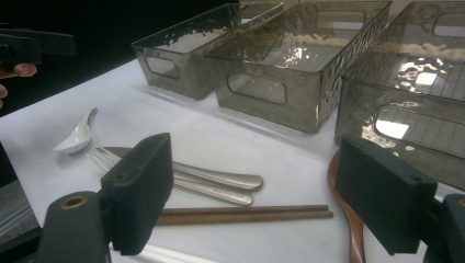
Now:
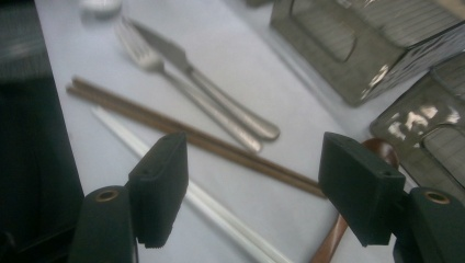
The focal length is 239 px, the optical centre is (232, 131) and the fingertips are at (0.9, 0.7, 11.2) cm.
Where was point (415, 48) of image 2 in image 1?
[326, 70]
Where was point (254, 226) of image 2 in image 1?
out of view
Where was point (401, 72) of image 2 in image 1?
[332, 93]
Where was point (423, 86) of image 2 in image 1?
[347, 90]
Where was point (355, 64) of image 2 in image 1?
[293, 99]
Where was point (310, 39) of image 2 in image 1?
[256, 101]
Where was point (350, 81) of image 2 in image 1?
[301, 115]
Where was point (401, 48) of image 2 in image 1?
[317, 72]
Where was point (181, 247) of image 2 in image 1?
out of view
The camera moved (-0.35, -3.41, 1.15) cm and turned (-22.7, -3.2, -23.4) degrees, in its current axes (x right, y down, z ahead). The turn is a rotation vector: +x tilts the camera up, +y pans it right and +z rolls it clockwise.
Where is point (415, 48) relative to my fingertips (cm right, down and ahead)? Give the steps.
In image 1: (326, 70)
Lens distortion: small
Corrected for the turn = (326, 70) rotated by (22.7, 3.2, 23.4) degrees = (401, 10)
Disparity in y = 10 - 48 = -38 px
Pixels from centre = 10 - 131 = -121 px
Depth = (focal length * move down - pixels from centre * move ahead) / disparity = (239 * (-3.41) - (-121) * 1.15) / (-38) = (-814.99 - (-139.15)) / (-38) = -675.84 / (-38) = 17.8 cm
Right of the camera ~ 13.8 cm
Down from the camera ~ -6.2 cm
From the fingertips = (right, down, depth) - fingertips = (13.8, -6.2, 17.8) - (0.9, 0.7, 11.2) = (12.9, -6.9, 6.6) cm
Between the fingers? no
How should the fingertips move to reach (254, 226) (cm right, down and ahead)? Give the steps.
In image 1: out of view, so can't triangulate
Estimated depth ~ 18.0 cm
Right of the camera = (x - centre x) * depth / focal length = (254 - 232) * 18.0 / 239 = 1.7 cm
Down from the camera = (y - centre y) * depth / focal length = (226 - 131) * 18.0 / 239 = 7.2 cm
From the fingertips = (right, down, depth) - fingertips = (1.7, 7.2, 18.0) - (0.9, 0.7, 11.2) = (0.8, 6.5, 6.8) cm
Between the fingers? no
